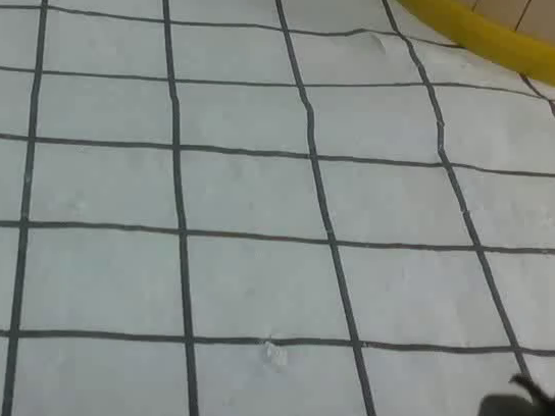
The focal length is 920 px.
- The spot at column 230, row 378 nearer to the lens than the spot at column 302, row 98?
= yes
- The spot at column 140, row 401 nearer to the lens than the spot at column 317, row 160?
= yes
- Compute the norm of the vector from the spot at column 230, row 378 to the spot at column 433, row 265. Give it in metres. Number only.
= 0.081
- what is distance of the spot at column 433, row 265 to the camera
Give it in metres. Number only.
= 0.288
